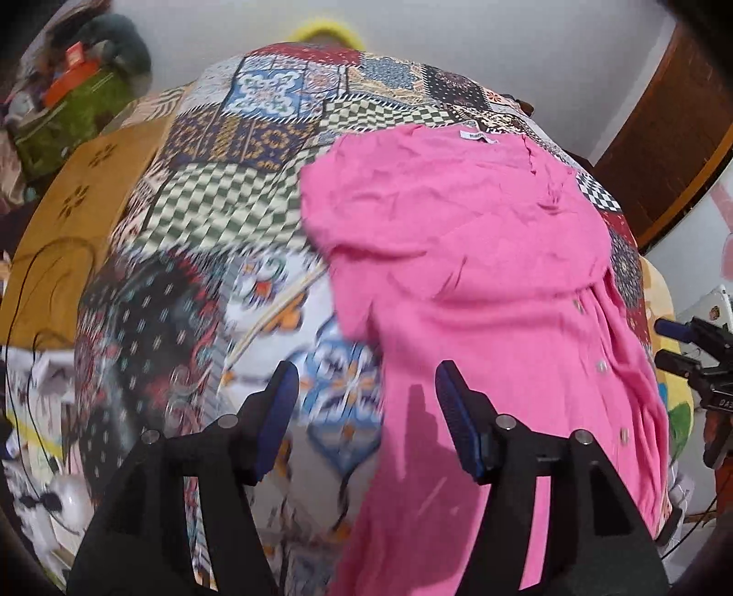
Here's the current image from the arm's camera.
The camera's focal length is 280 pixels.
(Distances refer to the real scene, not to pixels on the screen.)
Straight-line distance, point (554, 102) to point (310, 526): 2.121 metres.
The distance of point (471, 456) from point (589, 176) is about 0.529 metres.
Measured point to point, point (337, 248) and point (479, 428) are 0.152 metres apart.
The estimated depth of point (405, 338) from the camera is 0.153 metres.
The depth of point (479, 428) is 0.070 metres.
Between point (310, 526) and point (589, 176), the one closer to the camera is point (310, 526).
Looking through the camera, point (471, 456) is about 0.065 metres away.
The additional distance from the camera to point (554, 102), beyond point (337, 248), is 0.981 metres.
